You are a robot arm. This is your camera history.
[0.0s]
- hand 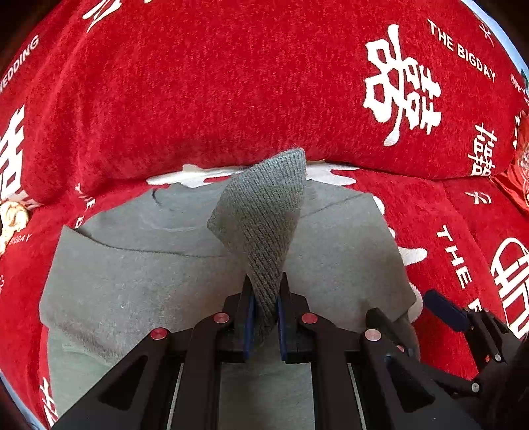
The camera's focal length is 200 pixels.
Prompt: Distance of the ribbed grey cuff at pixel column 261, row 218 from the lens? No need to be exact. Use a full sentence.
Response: Along the camera's viewing axis, the ribbed grey cuff at pixel column 261, row 218 is 10 centimetres out.

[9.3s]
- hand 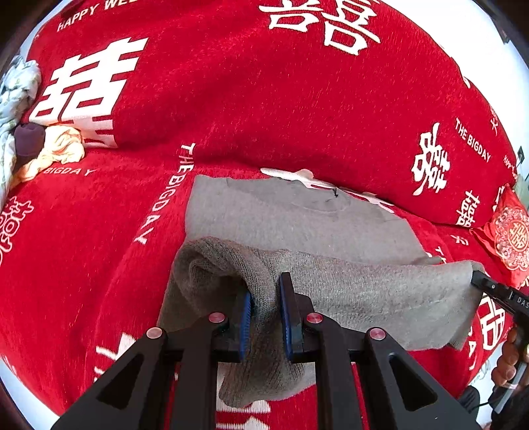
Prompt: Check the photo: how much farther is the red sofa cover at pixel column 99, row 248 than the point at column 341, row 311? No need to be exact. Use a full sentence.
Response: The additional distance from the camera to the red sofa cover at pixel column 99, row 248, beyond the point at column 341, row 311, is 9 centimetres.

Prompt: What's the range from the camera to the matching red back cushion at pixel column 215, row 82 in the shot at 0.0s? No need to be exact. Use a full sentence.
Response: The range from the camera to the matching red back cushion at pixel column 215, row 82 in the shot at 0.0s is 19 centimetres.

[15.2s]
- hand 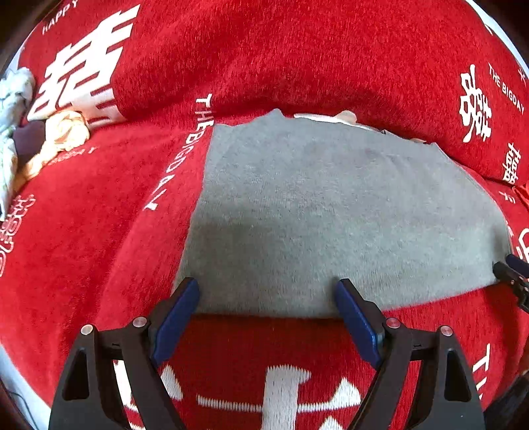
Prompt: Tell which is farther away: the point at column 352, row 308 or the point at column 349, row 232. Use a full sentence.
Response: Between the point at column 349, row 232 and the point at column 352, row 308, the one that lies farther from the camera is the point at column 349, row 232.

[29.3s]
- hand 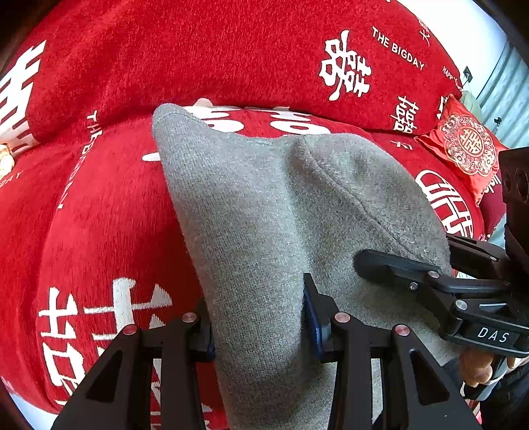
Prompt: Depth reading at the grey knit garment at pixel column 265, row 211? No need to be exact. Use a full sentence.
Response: From the lens, the grey knit garment at pixel column 265, row 211 is about 11 centimetres away.

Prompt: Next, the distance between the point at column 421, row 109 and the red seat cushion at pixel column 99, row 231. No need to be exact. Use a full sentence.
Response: The distance from the point at column 421, row 109 to the red seat cushion at pixel column 99, row 231 is 99 centimetres.

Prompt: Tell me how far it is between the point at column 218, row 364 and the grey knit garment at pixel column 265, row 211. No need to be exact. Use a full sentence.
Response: The 3D distance between the point at column 218, row 364 and the grey knit garment at pixel column 265, row 211 comes to 8 centimetres.

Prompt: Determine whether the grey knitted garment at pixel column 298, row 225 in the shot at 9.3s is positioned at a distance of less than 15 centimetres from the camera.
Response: No

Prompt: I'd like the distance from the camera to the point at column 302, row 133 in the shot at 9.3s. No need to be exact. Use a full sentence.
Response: The z-distance from the camera to the point at column 302, row 133 in the shot at 9.3s is 34 centimetres.

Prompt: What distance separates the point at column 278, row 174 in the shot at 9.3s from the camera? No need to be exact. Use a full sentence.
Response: The z-distance from the camera to the point at column 278, row 174 in the shot at 9.3s is 43 centimetres.

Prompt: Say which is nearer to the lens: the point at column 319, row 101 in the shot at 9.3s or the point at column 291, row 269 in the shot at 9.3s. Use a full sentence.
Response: Depth-wise, of the point at column 319, row 101 in the shot at 9.3s and the point at column 291, row 269 in the shot at 9.3s, the nearer is the point at column 291, row 269 in the shot at 9.3s.

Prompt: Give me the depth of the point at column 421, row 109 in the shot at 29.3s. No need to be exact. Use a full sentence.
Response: The distance from the camera to the point at column 421, row 109 in the shot at 29.3s is 53 centimetres.

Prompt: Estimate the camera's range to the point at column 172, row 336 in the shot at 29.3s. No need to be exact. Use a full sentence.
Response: The picture puts the point at column 172, row 336 in the shot at 29.3s at a depth of 6 centimetres.

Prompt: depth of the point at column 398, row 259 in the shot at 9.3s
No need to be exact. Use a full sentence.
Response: Relative to the camera, the point at column 398, row 259 in the shot at 9.3s sits at a depth of 28 centimetres.

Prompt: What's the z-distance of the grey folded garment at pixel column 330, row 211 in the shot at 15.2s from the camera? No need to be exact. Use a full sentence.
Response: The grey folded garment at pixel column 330, row 211 in the shot at 15.2s sits 14 centimetres from the camera.

